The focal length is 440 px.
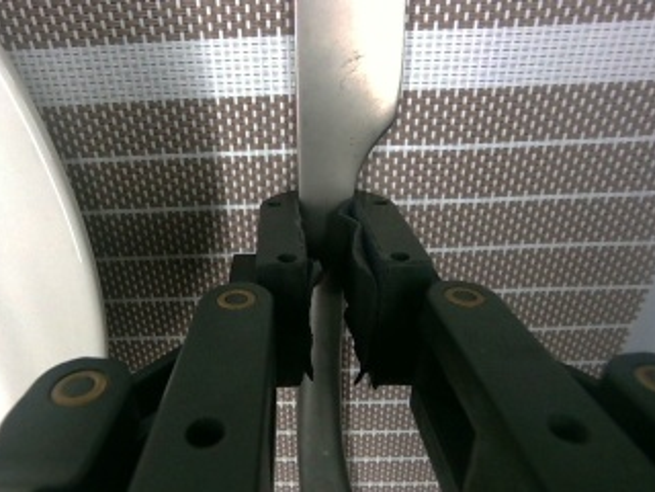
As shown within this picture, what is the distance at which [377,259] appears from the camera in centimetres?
7.7

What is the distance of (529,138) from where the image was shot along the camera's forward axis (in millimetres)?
100

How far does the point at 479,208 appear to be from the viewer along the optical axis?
10.7 cm

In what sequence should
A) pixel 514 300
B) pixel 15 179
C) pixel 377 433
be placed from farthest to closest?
pixel 377 433, pixel 514 300, pixel 15 179

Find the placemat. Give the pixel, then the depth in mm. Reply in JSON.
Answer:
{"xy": [557, 124], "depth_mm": 99}

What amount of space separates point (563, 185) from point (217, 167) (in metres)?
0.08

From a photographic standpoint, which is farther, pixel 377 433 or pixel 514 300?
pixel 377 433

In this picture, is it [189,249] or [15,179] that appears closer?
[15,179]

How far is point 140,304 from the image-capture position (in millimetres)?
115

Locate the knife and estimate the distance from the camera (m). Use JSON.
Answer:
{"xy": [340, 113], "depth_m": 0.087}

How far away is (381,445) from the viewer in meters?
0.15

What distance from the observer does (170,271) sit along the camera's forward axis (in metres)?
0.11

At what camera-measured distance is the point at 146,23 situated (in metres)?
0.08

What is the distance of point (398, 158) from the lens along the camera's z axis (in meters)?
0.10

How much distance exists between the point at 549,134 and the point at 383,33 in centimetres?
4.3

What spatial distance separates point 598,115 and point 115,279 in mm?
119

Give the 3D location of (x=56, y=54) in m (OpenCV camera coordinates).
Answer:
(-0.055, -0.039, 0.085)

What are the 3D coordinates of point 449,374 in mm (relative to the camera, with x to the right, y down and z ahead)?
(17, 18, 64)

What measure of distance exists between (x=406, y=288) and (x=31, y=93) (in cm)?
8.7
